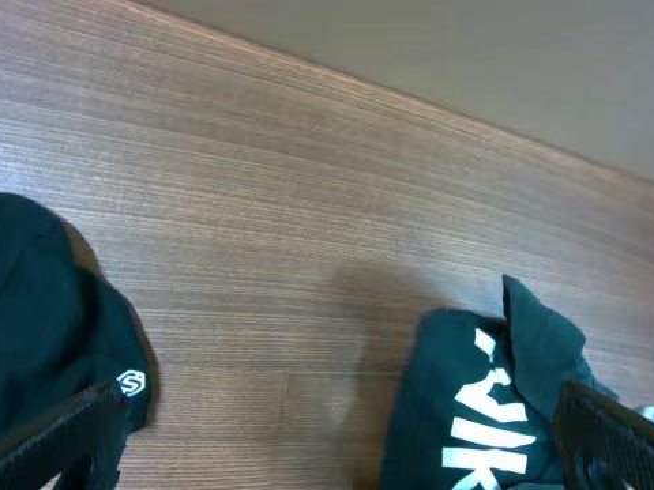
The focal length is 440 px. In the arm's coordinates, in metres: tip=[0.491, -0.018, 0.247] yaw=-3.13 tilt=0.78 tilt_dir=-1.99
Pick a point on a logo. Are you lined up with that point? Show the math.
Logo: pixel (132, 379)
Where the gripper would land if lowered vertically: (207, 367)
Error right in the image ≈ -0.049 m
Error up in the image ≈ -0.006 m
Image right, in the arm's axes = (cos(yaw), sin(yaw)) = (cos(-3.13), sin(-3.13)) = (-1.000, -0.012)
Image up, in the arm's axes = (-sin(yaw), cos(yaw)) = (0.012, -1.000)
Move = error right * image right + error up * image up = -0.049 * (-1.000, -0.012) + (-0.006) * (0.012, -1.000) = (0.049, 0.007) m
Target = tip + move = (0.491, -0.018) + (0.049, 0.007) = (0.540, -0.011) m
Length of the move = sqrt(0.049^2 + 0.007^2) = 0.049 m
Lined up (within 0.02 m)? 0.049 >= 0.02, so no
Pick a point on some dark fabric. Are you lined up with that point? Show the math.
Dark fabric: pixel (23, 335)
Where the gripper would land if lowered vertically: (207, 367)
Error right in the image ≈ -0.111 m
Error up in the image ≈ 0.019 m
Image right, in the arm's axes = (cos(yaw), sin(yaw)) = (cos(-3.13), sin(-3.13)) = (-1.000, -0.012)
Image up, in the arm's axes = (-sin(yaw), cos(yaw)) = (0.012, -1.000)
Move = error right * image right + error up * image up = -0.111 * (-1.000, -0.012) + 0.019 * (0.012, -1.000) = (0.111, -0.018) m
Target = tip + move = (0.491, -0.018) + (0.111, -0.018) = (0.602, -0.036) m
Length of the move = sqrt(0.111^2 + (-0.018)^2) = 0.112 m
Lined up (within 0.02 m)? 0.112 >= 0.02, so no
